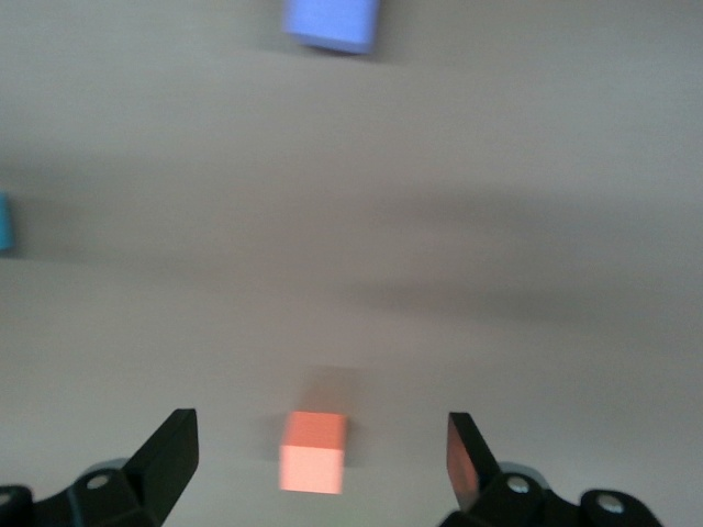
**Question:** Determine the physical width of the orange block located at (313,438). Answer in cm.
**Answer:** About 7 cm.

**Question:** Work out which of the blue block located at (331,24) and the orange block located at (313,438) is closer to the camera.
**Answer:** The blue block.

